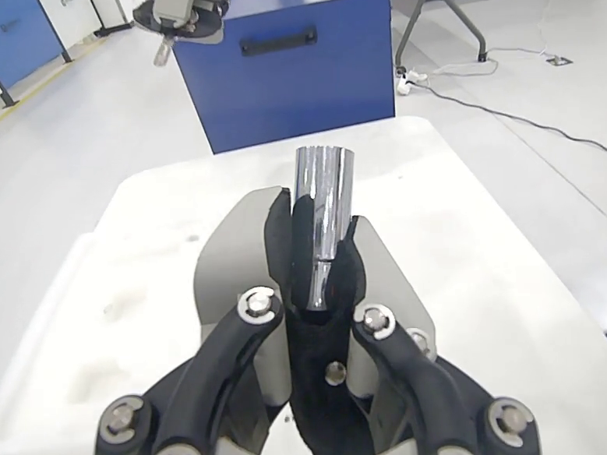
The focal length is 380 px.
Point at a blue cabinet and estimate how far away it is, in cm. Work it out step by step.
Position in the image: (290, 58)
Opposite edges: (183, 77), (390, 33)
Apparent size = sqrt((390 - 183)^2 + (77 - 33)^2) = 212 px
Actual size ≈ 40.1 cm
Depth = focal length * actual size / apparent size = 380 * 40.1 / 212 = 71.9 cm
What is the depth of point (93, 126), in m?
2.706
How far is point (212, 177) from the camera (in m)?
0.666
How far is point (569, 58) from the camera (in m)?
2.279
